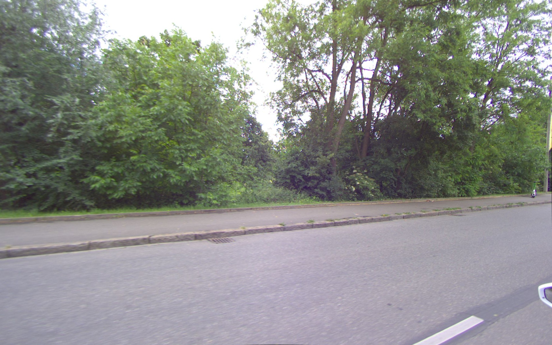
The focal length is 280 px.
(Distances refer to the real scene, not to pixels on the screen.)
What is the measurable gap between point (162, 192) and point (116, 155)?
8.80 ft

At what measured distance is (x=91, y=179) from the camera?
27.9 feet

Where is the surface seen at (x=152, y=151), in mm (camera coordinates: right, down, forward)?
(-4308, -747, 9697)

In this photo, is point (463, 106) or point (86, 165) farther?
point (463, 106)

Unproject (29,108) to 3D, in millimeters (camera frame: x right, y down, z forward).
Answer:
(-7092, -1819, 8076)

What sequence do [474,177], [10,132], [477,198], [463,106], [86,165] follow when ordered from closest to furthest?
[86,165] < [10,132] < [463,106] < [477,198] < [474,177]

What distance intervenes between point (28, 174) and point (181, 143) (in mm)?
4517

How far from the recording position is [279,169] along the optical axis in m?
14.2

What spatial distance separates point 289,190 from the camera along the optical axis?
523 inches

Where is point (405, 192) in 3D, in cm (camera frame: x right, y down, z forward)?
(746, 100, 1663)

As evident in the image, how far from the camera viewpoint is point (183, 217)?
7824mm

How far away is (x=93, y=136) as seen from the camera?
868 centimetres

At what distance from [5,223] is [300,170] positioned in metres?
10.2

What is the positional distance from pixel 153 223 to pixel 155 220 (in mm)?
304

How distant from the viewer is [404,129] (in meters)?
15.0

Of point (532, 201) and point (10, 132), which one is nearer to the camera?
point (10, 132)

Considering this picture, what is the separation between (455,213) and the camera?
1127 centimetres

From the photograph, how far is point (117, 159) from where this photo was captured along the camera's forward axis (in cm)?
1008

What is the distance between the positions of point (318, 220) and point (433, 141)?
10.7 meters

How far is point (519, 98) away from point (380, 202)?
450 inches

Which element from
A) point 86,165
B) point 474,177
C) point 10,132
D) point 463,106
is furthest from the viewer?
point 474,177

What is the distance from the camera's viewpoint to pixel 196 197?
11.6m

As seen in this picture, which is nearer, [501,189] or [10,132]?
[10,132]
